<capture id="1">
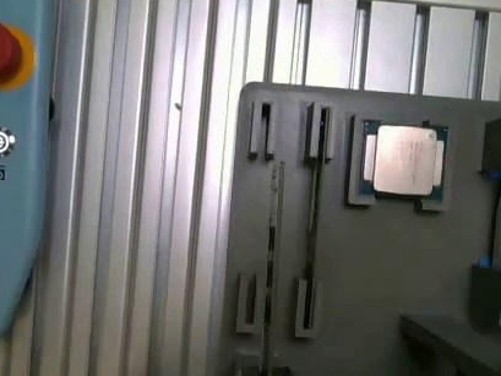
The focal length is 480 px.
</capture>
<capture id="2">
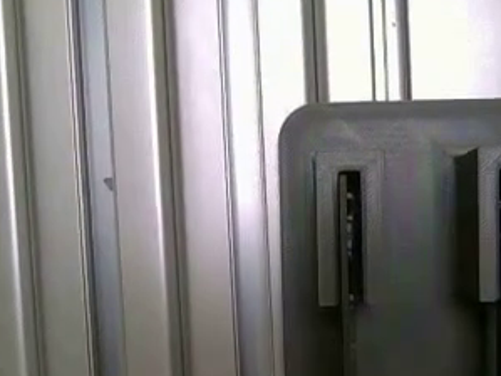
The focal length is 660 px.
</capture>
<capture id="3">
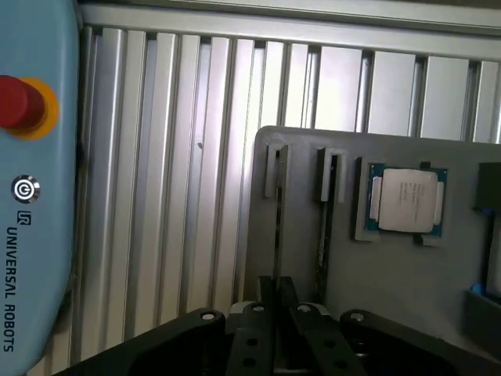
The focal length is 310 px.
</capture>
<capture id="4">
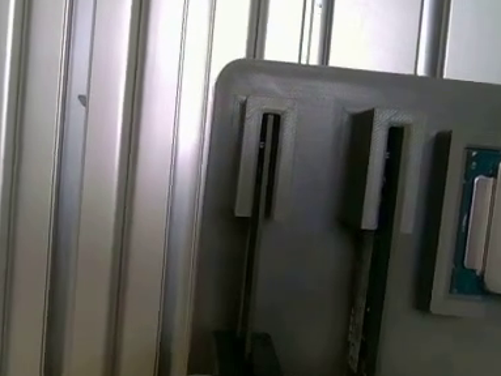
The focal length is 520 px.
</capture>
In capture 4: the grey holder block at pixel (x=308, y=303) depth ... 17.2 cm
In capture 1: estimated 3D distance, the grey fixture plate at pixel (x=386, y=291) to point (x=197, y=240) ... 12.9 cm
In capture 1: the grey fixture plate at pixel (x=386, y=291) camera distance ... 31.8 cm
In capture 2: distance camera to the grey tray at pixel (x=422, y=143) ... 16.7 cm
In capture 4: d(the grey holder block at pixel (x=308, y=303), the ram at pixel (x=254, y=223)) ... 3.3 cm
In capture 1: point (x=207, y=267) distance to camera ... 31.8 cm
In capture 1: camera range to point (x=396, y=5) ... 34.0 cm
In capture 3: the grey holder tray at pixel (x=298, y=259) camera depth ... 22.4 cm
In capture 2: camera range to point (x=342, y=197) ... 15.1 cm
